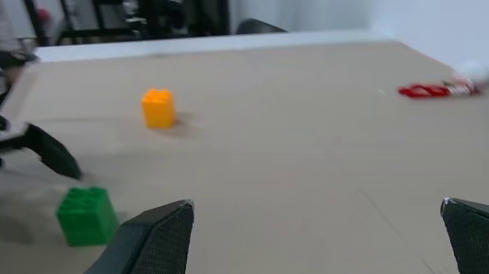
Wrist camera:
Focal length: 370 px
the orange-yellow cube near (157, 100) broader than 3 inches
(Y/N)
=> N
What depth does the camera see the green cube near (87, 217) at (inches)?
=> roughly 10.9 inches
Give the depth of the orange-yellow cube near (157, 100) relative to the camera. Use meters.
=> roughly 0.439 meters
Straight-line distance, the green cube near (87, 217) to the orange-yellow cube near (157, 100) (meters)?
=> roughly 0.203 meters
